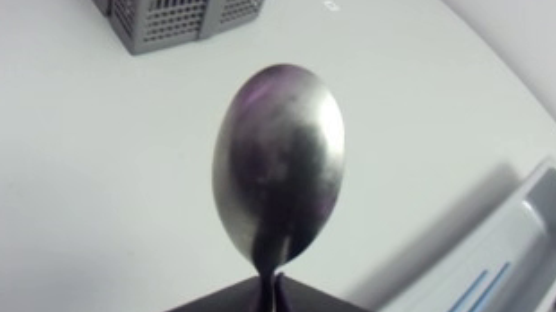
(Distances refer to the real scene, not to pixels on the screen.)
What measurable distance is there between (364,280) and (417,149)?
0.15 meters

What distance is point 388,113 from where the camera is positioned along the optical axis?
39.3cm

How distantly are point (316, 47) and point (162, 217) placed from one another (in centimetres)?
24.8

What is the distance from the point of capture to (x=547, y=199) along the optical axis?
0.37 meters

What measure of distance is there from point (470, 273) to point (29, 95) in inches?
15.50

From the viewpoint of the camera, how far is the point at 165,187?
273mm

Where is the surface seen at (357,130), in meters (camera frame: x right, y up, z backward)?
(0.072, 0.024, -0.365)

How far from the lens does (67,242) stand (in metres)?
0.23

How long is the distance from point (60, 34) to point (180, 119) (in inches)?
5.73

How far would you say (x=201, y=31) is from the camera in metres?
0.35

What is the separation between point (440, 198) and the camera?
353 millimetres

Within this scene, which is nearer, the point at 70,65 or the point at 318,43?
the point at 70,65

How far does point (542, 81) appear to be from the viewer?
1.810ft

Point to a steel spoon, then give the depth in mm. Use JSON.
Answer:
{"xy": [278, 165], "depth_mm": 97}

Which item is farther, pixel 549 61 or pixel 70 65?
pixel 549 61

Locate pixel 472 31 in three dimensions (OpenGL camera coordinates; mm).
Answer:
(317, 207, -593)

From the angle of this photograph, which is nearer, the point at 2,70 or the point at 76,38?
the point at 2,70

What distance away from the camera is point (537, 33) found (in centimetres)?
52.9
